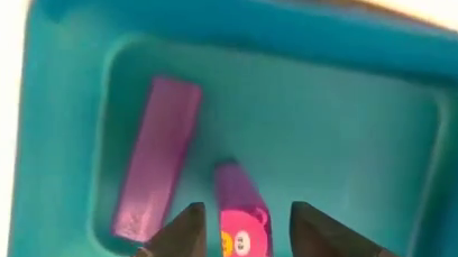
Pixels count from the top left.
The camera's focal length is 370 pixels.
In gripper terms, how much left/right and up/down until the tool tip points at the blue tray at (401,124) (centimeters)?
The offset is 8.0 cm to the right and 0.7 cm up.
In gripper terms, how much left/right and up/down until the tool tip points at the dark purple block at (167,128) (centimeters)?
The offset is 3.5 cm to the left and 1.0 cm up.
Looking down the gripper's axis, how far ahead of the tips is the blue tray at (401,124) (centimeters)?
8.3 cm ahead.
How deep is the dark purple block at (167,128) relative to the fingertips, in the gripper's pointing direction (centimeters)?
6.3 cm.
